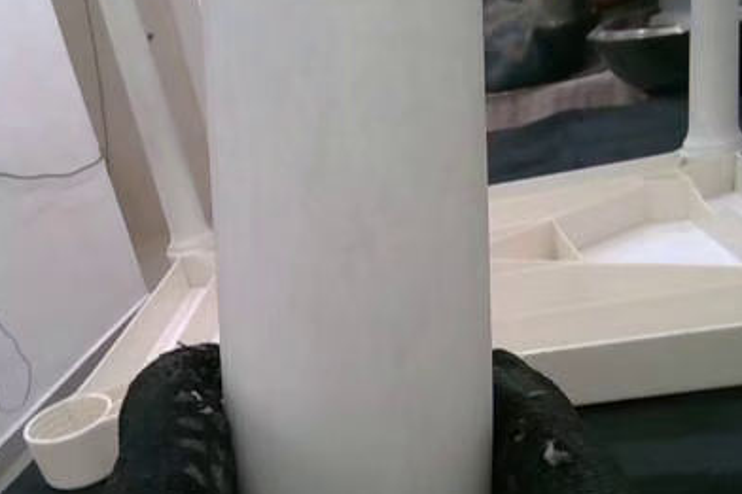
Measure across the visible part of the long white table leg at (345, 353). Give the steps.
Actual size ≈ 2.7 cm
Edges: (221, 358), (490, 349)
Apparent size = √((490 − 221)² + (358 − 349)²) = 269 px
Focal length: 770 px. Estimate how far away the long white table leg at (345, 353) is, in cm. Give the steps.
Depth = focal length × actual size ÷ apparent size = 770 × 2.7 ÷ 269 = 7.7 cm
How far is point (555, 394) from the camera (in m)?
0.08
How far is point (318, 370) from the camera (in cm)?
7.3
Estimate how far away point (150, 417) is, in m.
0.08
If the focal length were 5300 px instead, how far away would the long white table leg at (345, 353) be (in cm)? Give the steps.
Depth = focal length × actual size ÷ apparent size = 5300 × 2.7 ÷ 269 = 53.2 cm
